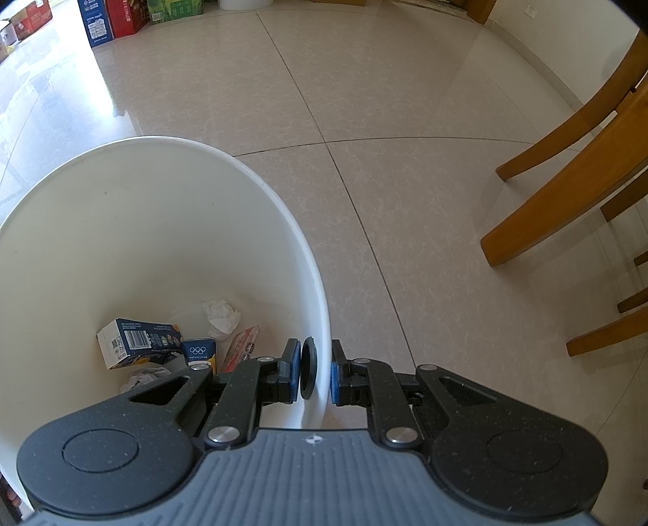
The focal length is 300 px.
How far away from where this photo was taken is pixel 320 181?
0.476 metres

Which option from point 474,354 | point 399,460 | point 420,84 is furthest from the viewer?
point 420,84

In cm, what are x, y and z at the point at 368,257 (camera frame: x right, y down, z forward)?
(8.2, -3.2, 43.8)

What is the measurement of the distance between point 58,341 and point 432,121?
748mm

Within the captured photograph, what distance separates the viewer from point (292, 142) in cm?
50.0

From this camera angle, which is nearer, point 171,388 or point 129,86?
point 171,388

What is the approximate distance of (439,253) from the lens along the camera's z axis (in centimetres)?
45.7

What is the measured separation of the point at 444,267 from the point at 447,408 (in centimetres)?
42.7

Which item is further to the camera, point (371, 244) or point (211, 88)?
point (211, 88)

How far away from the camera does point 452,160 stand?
0.540 m

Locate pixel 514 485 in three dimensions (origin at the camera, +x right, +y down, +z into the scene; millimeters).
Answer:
(37, 38, 35)

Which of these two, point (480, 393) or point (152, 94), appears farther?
point (152, 94)

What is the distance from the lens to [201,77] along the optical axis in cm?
54.6

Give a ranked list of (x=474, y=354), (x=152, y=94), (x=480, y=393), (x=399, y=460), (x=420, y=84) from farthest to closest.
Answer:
(x=420, y=84), (x=152, y=94), (x=474, y=354), (x=480, y=393), (x=399, y=460)

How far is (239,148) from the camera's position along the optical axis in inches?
18.96

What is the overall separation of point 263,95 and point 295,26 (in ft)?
1.387

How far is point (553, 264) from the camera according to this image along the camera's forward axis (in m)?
0.490

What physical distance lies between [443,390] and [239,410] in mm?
54

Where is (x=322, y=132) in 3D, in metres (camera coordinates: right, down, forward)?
(0.019, -0.277, 0.517)

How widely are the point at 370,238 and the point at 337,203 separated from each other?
0.078 meters

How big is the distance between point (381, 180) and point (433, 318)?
0.812 ft

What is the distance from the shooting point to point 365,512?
0.123ft

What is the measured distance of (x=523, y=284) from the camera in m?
0.462
